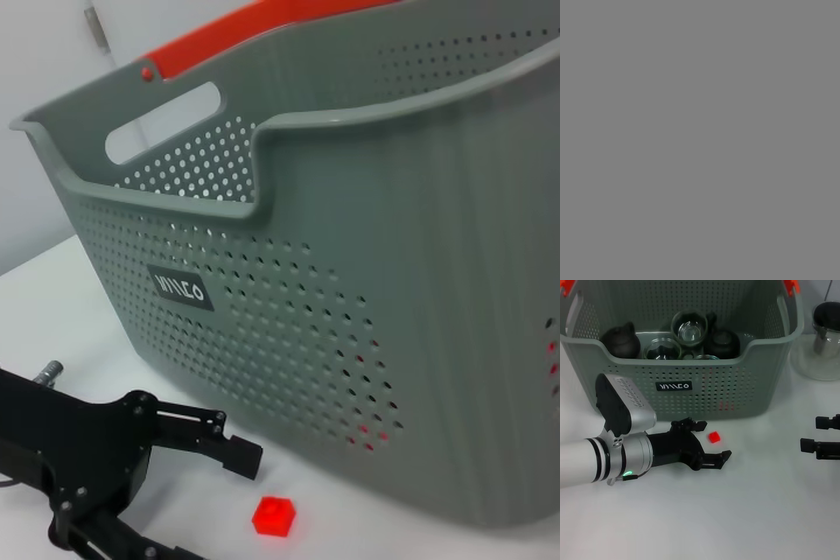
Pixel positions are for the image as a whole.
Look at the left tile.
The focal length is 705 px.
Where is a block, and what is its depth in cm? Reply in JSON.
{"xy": [274, 514], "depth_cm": 35.0}
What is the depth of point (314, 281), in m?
0.277
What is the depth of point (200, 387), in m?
0.434
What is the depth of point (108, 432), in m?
0.332
